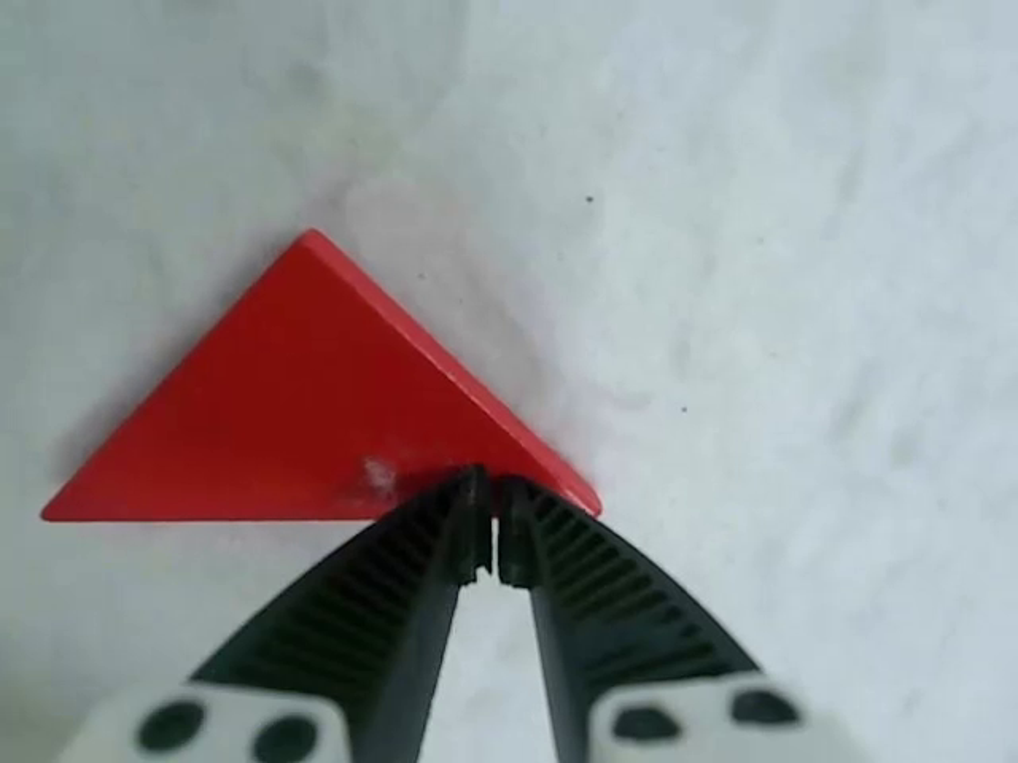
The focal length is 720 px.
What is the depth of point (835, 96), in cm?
11.4
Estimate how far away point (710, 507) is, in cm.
13.4
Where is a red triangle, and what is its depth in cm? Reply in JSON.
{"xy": [315, 406], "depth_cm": 12.1}
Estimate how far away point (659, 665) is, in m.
0.084
